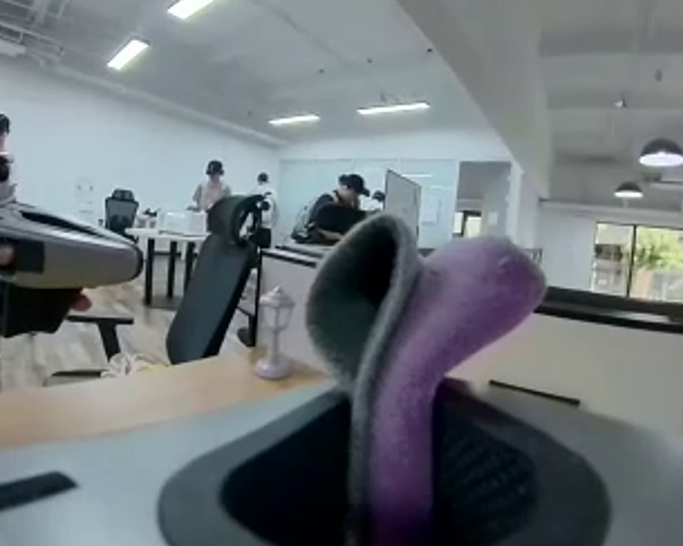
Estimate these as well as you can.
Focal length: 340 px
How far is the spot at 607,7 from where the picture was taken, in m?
Maybe 1.972 m.
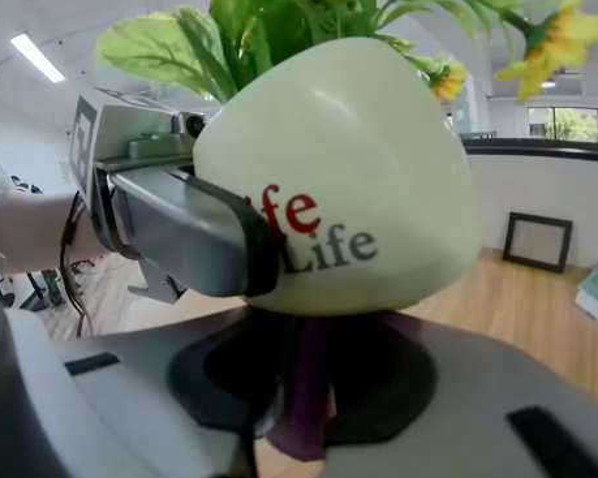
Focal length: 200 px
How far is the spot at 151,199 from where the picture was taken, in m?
Maybe 0.066 m.
